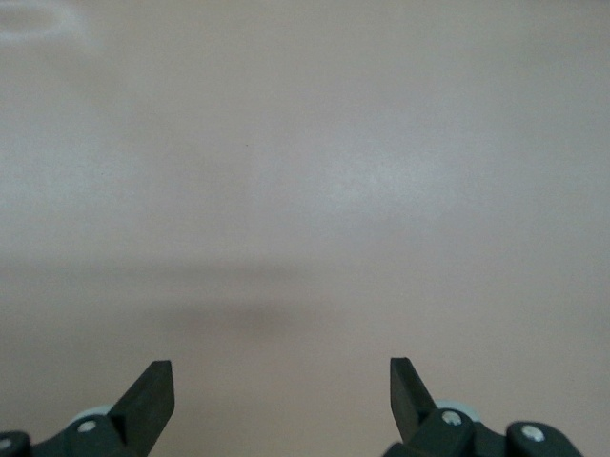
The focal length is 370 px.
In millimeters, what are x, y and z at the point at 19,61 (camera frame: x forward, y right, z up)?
(610, -480, 282)

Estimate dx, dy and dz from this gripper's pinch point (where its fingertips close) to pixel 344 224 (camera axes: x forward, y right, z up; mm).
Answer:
(438, 71, 69)

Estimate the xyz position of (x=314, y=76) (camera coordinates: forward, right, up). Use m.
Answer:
(0.593, 0.011, 0.248)

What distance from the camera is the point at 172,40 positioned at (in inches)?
23.61

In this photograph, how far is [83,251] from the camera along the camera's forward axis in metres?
0.618

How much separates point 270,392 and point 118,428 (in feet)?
1.789

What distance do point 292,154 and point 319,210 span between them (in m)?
0.102

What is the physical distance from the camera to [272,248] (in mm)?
607

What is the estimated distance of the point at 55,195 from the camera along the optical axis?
0.616m

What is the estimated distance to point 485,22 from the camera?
580mm

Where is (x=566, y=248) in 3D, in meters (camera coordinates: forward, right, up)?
(0.590, 0.418, -0.029)

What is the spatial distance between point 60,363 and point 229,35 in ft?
2.039

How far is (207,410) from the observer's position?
0.621 meters

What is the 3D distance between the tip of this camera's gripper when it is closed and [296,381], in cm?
49.0

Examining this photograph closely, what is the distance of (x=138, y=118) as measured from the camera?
60.7 centimetres

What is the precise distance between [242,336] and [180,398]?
6.01 inches

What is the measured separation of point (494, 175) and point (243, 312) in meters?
0.465

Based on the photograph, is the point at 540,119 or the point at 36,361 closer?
the point at 540,119

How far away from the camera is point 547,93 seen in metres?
0.581

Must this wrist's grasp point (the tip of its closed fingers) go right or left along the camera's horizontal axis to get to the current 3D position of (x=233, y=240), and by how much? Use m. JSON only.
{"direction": "left", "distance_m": 0.110}

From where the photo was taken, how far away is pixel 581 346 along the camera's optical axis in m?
0.595

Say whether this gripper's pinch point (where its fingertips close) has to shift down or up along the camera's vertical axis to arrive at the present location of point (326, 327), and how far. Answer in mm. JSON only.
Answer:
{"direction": "down", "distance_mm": 102}

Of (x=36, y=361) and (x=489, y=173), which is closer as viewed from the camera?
(x=489, y=173)

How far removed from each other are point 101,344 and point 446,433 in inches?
26.27
